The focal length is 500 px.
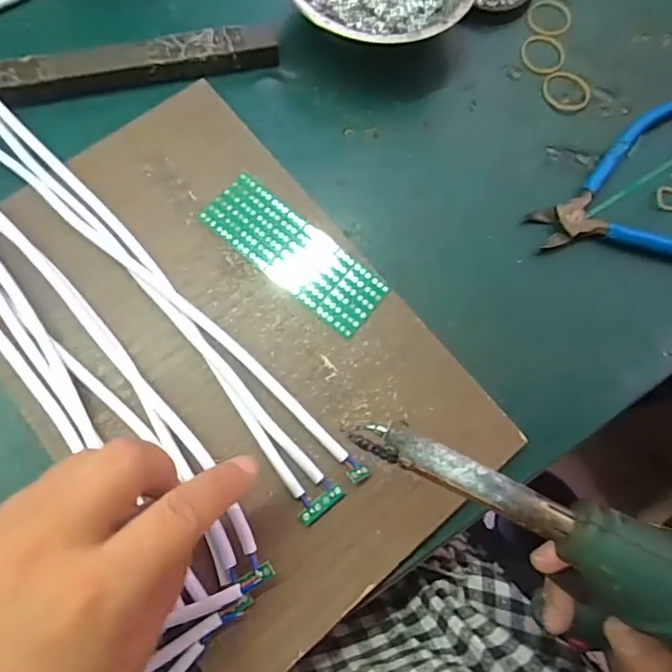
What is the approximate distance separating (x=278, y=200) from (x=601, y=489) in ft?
3.146

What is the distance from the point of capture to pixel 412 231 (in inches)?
12.39

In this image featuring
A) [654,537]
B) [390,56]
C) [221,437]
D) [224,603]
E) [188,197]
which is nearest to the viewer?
[654,537]

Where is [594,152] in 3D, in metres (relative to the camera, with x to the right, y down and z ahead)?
(0.172, -0.122, 0.335)

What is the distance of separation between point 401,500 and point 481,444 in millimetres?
54

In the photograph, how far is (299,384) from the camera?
0.278 m

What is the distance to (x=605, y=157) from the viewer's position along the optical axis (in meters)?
0.326

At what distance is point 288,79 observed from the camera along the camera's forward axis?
0.334 m

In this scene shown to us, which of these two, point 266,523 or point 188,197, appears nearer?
point 266,523

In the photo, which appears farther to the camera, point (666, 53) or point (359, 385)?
point (666, 53)

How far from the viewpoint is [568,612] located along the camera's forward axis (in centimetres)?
25.8

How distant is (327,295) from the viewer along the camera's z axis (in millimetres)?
292

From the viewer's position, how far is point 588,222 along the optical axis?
12.33 inches

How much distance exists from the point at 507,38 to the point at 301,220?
0.675 feet

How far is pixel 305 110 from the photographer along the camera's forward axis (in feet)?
1.089

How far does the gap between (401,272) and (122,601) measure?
0.724 ft

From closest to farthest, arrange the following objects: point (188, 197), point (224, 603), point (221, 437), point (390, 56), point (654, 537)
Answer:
1. point (654, 537)
2. point (224, 603)
3. point (221, 437)
4. point (188, 197)
5. point (390, 56)

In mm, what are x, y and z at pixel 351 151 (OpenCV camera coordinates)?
(10, -120, 327)

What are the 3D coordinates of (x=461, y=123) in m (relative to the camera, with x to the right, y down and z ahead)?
(0.084, -0.143, 0.337)

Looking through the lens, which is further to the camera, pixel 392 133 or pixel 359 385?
pixel 392 133

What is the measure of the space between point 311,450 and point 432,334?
9.6cm

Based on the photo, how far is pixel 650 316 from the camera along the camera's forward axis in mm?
307

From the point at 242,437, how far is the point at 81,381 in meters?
0.090
